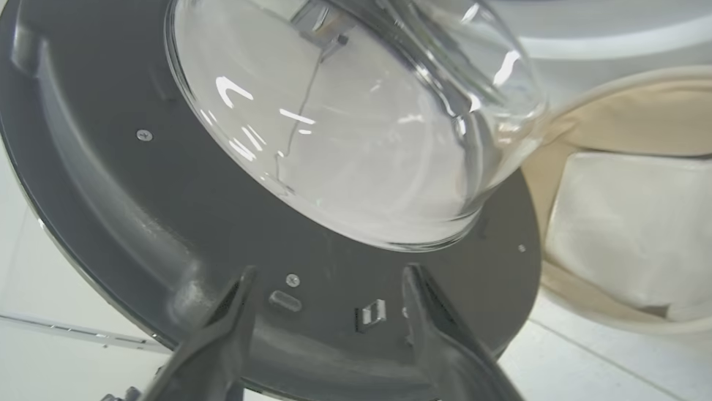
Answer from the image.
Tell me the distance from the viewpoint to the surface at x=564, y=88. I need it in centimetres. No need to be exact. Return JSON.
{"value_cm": 44}

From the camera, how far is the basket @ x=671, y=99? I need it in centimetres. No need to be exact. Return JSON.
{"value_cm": 36}

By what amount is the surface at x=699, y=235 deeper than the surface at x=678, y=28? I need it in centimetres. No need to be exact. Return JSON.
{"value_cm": 11}

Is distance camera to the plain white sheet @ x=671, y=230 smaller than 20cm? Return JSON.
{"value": false}

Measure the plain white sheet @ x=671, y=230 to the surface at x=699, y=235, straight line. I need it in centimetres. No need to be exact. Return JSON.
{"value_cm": 3}

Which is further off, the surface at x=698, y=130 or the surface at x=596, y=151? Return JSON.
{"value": "surface at x=596, y=151"}

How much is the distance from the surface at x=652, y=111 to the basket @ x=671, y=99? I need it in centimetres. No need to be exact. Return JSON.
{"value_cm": 2}

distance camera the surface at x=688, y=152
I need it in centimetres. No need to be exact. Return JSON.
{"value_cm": 38}

